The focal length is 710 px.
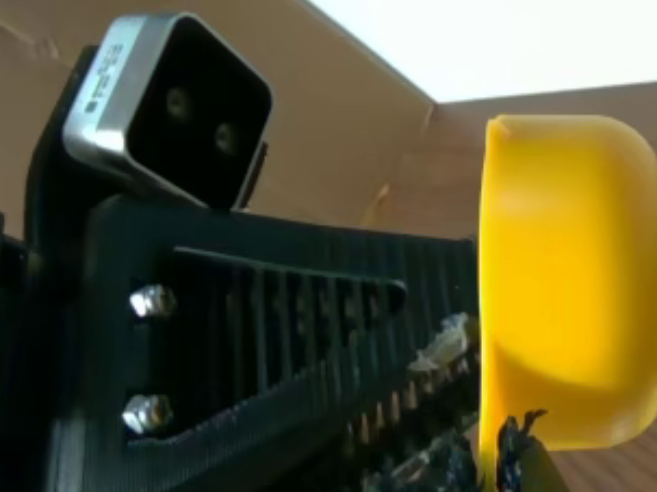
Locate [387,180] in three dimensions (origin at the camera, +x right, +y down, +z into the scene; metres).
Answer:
(0.083, -0.088, 0.958)

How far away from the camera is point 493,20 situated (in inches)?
26.23

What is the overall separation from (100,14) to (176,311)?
2.473 feet

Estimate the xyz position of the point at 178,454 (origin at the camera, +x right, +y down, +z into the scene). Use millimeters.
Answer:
(-24, 34, 122)

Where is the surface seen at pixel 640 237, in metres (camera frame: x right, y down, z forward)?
(0.046, -0.001, 0.098)

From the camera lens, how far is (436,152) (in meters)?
0.887

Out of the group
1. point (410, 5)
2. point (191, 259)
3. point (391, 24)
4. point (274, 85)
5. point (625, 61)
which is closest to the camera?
point (191, 259)

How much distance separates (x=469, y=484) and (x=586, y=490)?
1.349ft

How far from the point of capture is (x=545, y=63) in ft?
2.238

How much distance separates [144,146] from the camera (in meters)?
0.178

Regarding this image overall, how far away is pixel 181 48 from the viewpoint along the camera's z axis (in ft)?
0.600

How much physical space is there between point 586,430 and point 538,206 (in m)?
0.034

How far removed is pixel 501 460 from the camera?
0.082 meters

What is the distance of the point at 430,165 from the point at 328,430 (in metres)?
0.788

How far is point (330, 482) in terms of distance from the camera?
0.150 meters

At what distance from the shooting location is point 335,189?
0.937 metres

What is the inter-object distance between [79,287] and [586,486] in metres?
0.396

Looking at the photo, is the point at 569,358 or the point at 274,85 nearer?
the point at 569,358

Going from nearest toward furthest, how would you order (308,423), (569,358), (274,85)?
(569,358) < (308,423) < (274,85)

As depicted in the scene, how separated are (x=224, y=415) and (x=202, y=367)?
17mm

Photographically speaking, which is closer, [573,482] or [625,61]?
[573,482]

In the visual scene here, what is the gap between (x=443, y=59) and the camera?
821mm

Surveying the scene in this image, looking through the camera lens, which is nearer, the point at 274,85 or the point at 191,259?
the point at 191,259
